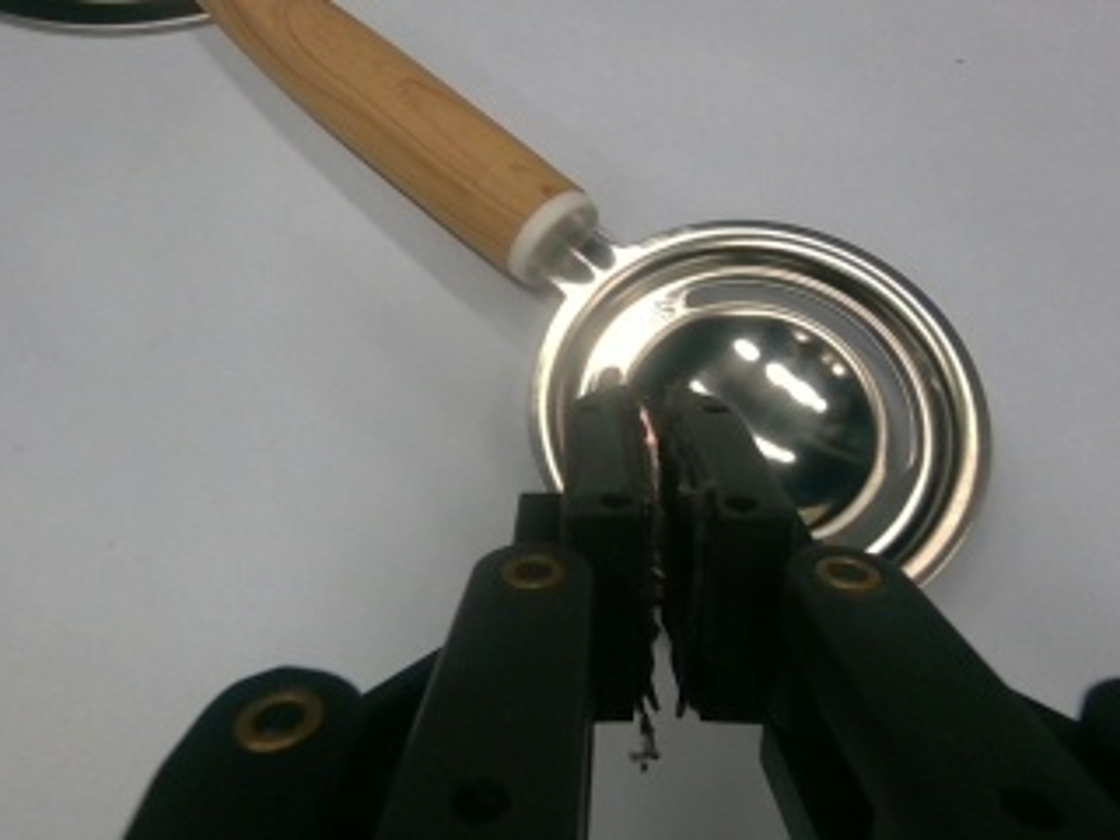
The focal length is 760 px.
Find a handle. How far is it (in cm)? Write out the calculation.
Position in the image: (460, 166)
Edge pixels: (365, 155), (428, 75)
Size in the image = √((428 − 365)² + (155 − 75)²) = 102 px
Physical size ≈ 1.9 cm
Distance = focal length × physical size / size in the image = 760 × 1.9 / 102 = 14.2 cm
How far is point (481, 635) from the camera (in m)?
0.061
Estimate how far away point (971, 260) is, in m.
0.152
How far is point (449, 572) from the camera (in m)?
0.126
